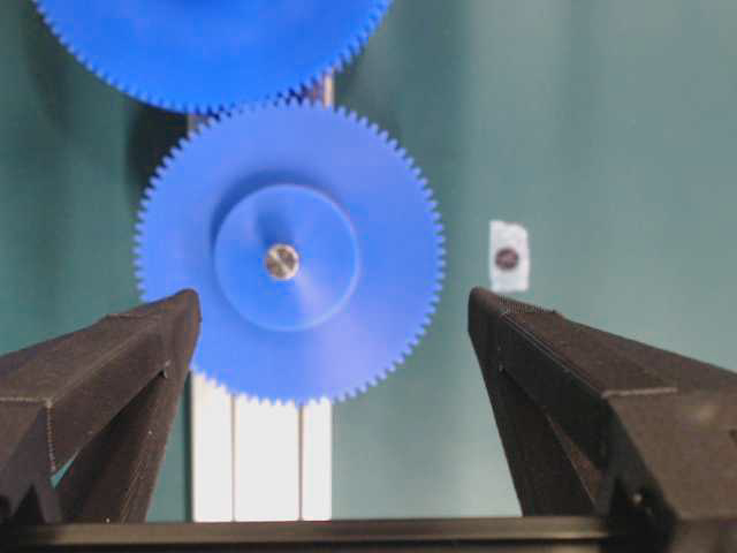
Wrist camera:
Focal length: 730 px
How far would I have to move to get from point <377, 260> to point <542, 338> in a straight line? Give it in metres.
0.17 metres
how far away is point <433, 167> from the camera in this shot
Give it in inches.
14 inches
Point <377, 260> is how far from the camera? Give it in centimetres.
29 centimetres
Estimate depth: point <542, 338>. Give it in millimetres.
122 millimetres
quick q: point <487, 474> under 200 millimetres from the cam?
no
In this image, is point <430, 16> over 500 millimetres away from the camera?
no
